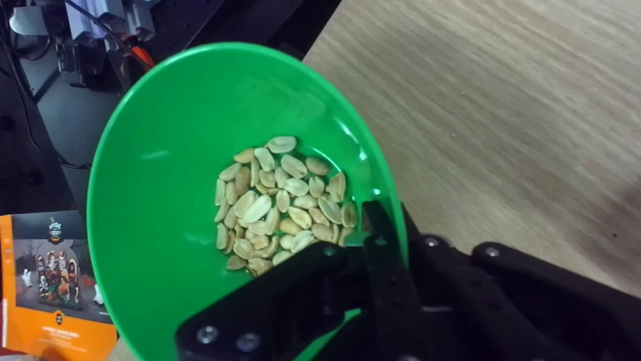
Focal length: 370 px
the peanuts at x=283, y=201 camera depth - 19.7 centimetres
